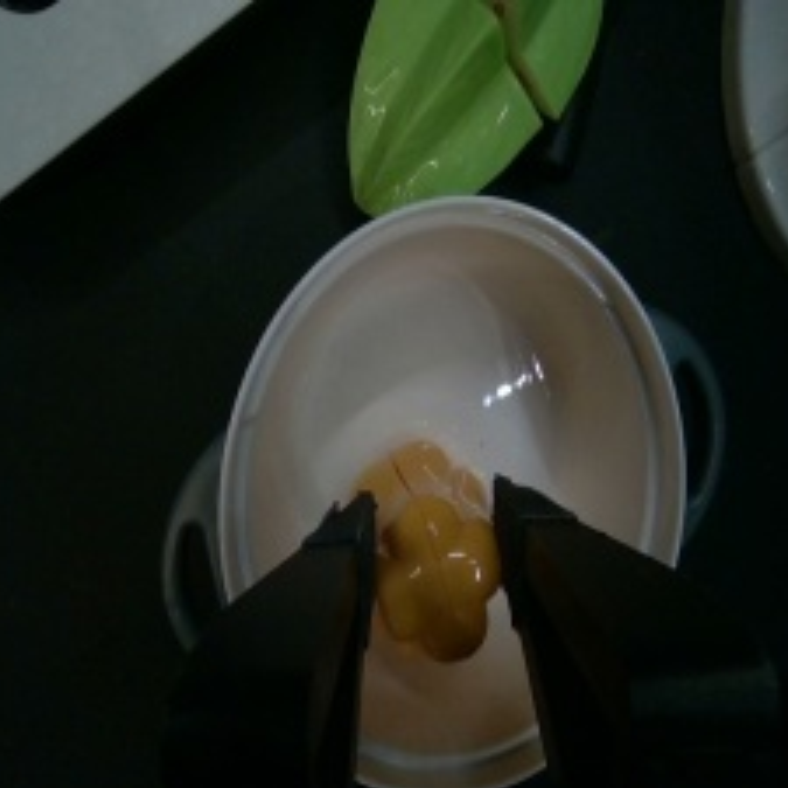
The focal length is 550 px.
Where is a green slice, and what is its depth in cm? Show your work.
Pixel: (439, 106)
Opposite edges: (351, 108), (534, 108)
Size in pixels = 534 - 351 = 183 px
Physical size ≈ 4.5 cm
Depth = focal length · physical size / size in pixels = 550 · 4.5 / 183 = 13.5 cm
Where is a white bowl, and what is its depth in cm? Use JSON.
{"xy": [492, 330], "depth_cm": 15.3}
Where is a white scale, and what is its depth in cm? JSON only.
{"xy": [33, 75], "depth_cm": 11.8}
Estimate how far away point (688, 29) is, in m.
0.167
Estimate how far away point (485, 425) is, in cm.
16.2
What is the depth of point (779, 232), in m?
0.176
